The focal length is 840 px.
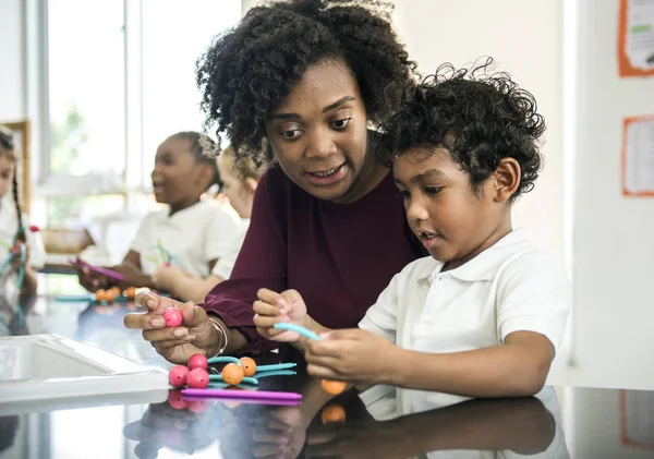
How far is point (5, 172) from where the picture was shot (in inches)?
127

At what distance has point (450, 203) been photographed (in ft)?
3.46

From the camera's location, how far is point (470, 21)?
9.58 ft

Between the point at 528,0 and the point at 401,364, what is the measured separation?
7.38ft

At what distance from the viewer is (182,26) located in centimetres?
462

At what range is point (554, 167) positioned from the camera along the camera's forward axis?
106 inches

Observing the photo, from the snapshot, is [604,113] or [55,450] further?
[604,113]

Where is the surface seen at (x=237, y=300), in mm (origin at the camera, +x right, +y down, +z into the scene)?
(-146, 115, 1360)

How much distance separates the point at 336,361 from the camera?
0.75 m

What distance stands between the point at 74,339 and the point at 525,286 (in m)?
0.82

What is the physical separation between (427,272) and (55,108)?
462 centimetres

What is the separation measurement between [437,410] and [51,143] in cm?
495

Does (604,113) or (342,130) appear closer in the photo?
(342,130)

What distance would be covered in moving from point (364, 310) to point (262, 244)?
23cm

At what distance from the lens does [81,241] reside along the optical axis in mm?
4332

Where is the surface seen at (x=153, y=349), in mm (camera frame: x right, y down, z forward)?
(-268, 185, 1290)

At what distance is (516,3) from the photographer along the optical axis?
282 cm

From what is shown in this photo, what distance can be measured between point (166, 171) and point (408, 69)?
5.67 feet

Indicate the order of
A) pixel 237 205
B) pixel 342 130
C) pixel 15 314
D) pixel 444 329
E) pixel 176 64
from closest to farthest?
pixel 444 329
pixel 342 130
pixel 15 314
pixel 237 205
pixel 176 64

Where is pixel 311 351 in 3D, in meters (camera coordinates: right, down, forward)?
(-0.01, 0.11, 0.76)

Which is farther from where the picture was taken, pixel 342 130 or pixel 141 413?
pixel 342 130

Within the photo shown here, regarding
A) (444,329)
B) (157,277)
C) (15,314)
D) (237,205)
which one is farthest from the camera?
(237,205)

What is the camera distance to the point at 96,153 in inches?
197
